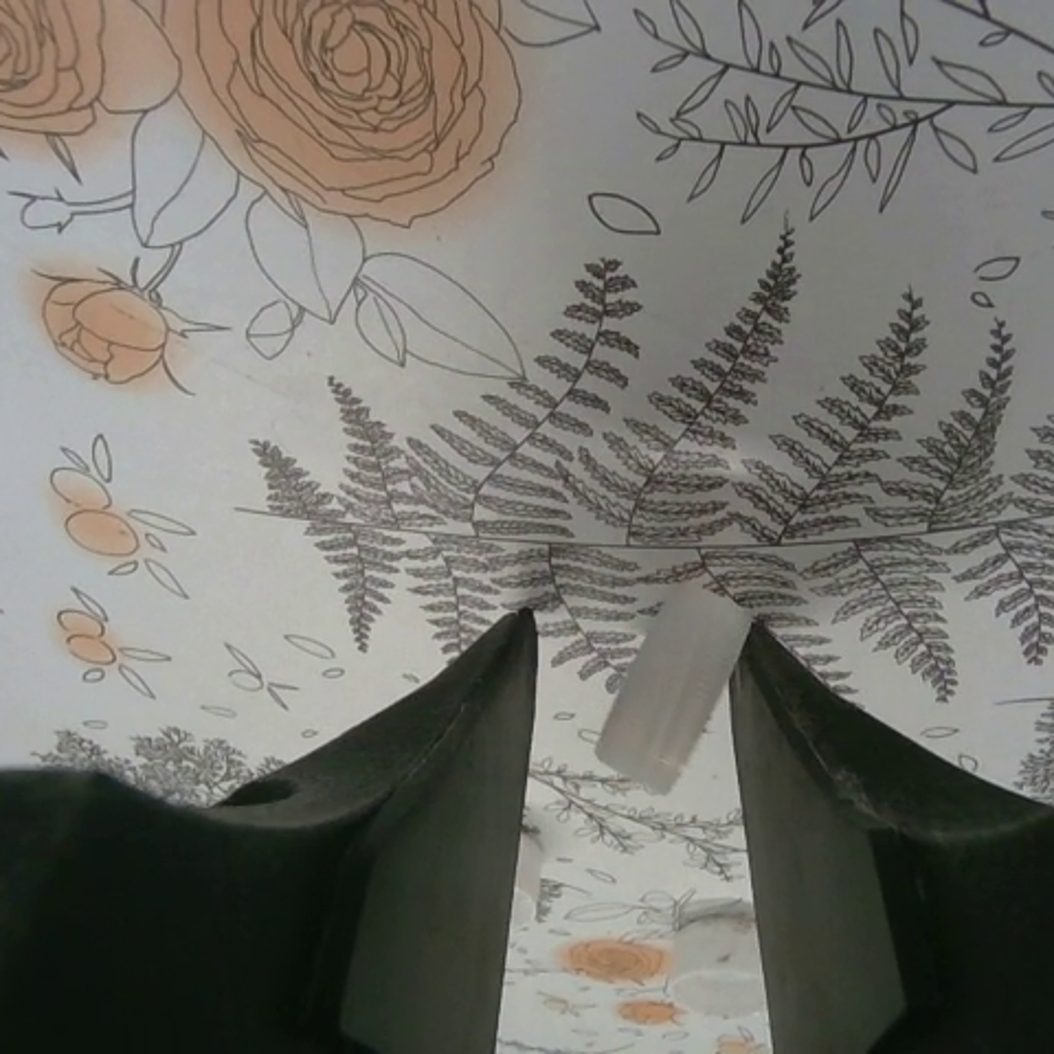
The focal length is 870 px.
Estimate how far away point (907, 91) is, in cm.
9.4
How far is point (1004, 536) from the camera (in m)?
0.134
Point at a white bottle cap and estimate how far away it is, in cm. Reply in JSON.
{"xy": [677, 675], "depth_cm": 14.8}
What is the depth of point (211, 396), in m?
0.129
